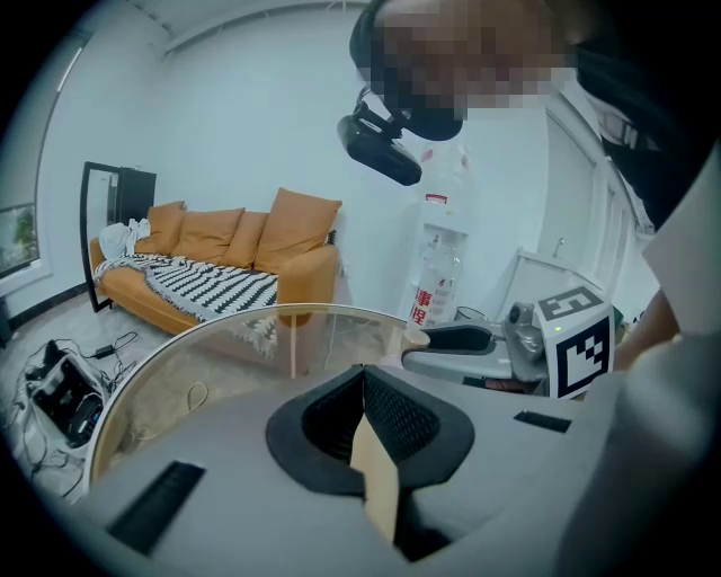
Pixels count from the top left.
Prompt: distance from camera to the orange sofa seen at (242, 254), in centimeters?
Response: Depth: 82 cm.

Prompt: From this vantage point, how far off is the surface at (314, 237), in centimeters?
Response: The depth is 88 cm.

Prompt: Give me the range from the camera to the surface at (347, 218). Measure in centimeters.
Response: 105 cm or so.

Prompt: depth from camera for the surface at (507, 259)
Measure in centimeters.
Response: 114 cm, roughly.

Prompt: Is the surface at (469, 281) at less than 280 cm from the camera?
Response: Yes.

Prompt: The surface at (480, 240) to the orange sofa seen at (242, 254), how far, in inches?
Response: ~62 in

